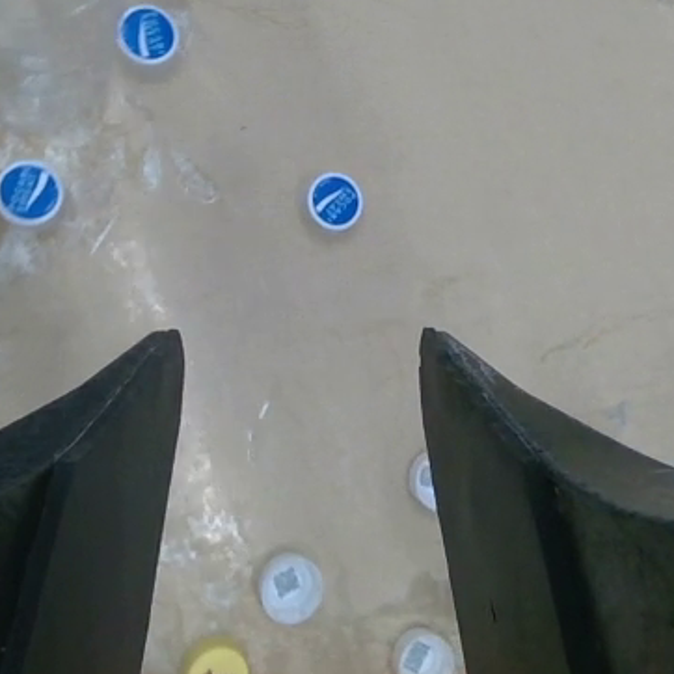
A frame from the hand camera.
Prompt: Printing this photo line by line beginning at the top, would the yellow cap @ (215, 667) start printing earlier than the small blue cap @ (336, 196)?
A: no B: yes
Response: A

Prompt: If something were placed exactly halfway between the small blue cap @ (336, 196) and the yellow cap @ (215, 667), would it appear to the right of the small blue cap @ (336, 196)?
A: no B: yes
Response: A

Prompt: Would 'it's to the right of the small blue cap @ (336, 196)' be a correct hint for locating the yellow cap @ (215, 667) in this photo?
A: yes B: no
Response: B

